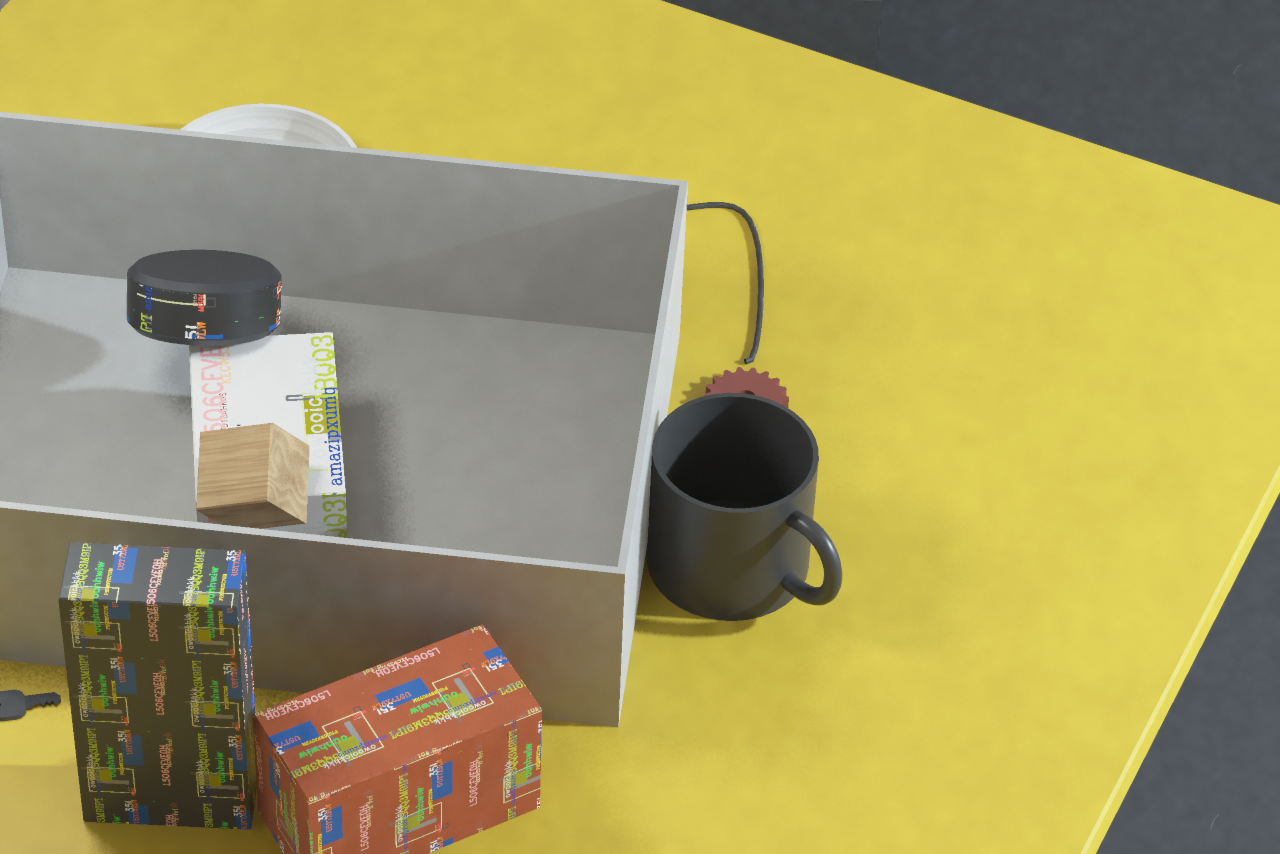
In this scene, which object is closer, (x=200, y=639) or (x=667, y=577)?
(x=200, y=639)

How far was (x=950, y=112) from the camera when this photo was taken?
2389mm

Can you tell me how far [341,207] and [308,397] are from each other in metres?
0.14

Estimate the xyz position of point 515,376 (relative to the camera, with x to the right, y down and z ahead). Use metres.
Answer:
(-0.071, -0.029, 2.210)

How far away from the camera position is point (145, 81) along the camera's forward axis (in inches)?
93.90

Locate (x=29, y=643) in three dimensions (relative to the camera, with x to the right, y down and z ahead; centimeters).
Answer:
(-32.3, 11.4, 203.9)

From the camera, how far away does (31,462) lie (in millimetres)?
2150

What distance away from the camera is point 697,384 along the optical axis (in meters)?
2.21

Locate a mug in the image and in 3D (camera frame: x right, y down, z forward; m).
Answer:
(736, 543), at (0.051, 0.062, 2.044)

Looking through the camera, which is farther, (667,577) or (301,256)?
(301,256)

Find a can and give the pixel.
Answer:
(203, 297)

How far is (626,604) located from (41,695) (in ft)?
1.03

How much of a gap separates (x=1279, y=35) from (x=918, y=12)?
333 millimetres

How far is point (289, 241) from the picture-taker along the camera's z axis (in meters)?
2.22

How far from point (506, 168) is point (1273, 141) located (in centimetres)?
144.2

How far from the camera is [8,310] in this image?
223.5 centimetres

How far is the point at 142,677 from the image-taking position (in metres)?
1.89

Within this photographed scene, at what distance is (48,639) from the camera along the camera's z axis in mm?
2035
